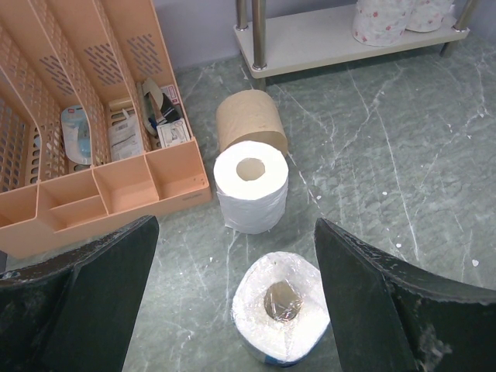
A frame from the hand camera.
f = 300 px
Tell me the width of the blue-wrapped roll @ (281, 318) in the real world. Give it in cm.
It measures about 9.6 centimeters.

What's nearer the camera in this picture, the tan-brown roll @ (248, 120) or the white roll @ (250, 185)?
The white roll, by the look of it.

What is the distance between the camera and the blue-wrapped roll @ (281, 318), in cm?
Close to 30.9 centimeters.

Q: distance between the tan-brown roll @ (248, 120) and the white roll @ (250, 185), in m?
Estimated: 0.124 meters.

